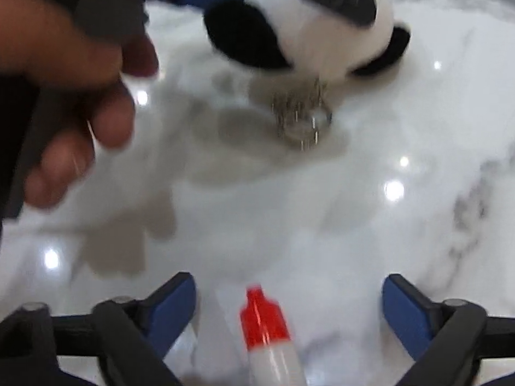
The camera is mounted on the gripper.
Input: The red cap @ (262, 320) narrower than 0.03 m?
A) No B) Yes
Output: B
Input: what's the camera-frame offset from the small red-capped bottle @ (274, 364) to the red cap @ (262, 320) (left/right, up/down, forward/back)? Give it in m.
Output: Left 0.005 m, up 0.014 m and forward 0.011 m.
